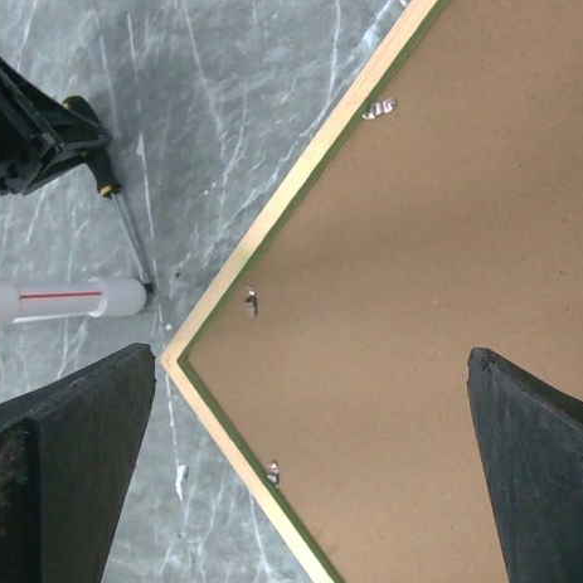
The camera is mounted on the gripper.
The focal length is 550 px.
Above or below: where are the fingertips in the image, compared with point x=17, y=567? above
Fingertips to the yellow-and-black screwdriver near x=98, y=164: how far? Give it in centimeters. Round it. about 42cm
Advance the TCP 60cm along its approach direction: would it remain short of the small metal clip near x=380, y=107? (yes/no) no
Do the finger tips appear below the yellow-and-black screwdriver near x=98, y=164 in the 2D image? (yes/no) yes
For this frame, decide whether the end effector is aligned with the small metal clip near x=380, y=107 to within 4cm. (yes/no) no
